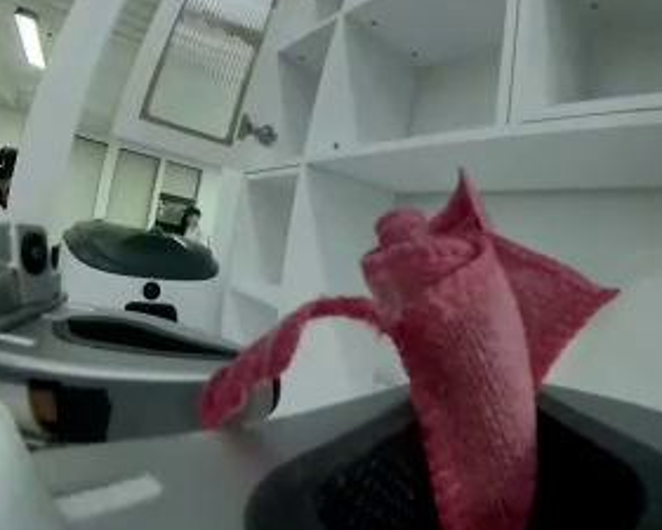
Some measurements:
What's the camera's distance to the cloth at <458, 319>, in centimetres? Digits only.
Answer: 7.5
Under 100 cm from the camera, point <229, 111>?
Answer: Yes
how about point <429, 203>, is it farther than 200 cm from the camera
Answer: No
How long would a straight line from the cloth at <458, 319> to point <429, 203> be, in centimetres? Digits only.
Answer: 64.7
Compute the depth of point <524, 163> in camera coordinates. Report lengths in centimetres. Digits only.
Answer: 37.5
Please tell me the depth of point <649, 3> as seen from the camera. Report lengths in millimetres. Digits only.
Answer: 294
